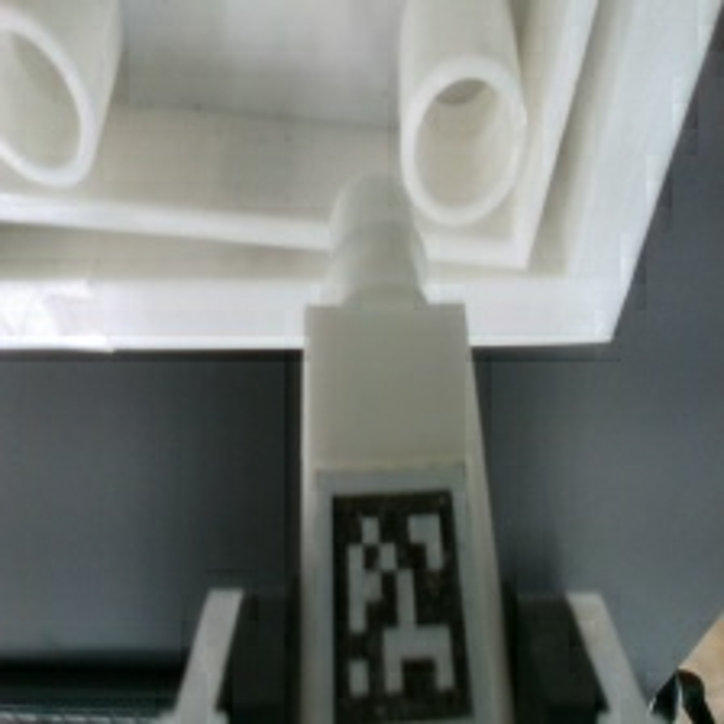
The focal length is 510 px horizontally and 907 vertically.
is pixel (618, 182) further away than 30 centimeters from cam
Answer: no
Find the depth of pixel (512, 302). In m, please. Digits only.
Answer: 0.169
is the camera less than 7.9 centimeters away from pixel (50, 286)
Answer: no
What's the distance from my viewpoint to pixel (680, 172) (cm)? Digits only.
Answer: 18.0
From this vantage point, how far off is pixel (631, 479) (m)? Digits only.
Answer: 0.280
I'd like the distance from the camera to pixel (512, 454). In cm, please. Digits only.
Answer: 26.8
